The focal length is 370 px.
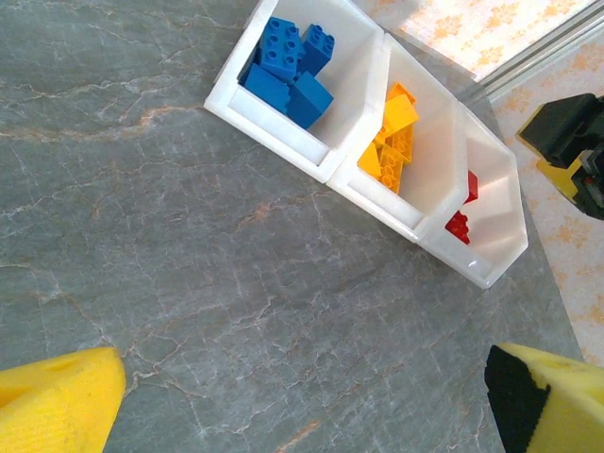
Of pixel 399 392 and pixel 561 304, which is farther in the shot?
pixel 561 304

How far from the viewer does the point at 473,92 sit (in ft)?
2.309

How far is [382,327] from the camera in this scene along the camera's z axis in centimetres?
34.6

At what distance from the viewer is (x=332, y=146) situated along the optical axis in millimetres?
325

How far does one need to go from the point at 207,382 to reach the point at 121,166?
15.7cm

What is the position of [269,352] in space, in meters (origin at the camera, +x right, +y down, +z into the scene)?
(-0.020, 0.092, 0.271)

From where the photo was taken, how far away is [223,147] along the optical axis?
0.312m

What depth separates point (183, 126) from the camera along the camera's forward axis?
0.972 ft

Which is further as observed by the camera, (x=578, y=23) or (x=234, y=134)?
(x=578, y=23)

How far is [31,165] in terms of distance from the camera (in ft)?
0.732

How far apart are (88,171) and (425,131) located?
1.182ft

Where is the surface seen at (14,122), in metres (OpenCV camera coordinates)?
(-0.174, -0.065, 0.226)

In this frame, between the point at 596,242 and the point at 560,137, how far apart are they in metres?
0.416

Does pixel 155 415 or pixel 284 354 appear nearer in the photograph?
pixel 155 415

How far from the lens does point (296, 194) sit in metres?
0.342

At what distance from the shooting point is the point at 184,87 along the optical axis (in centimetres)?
31.1

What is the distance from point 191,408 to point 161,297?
71mm
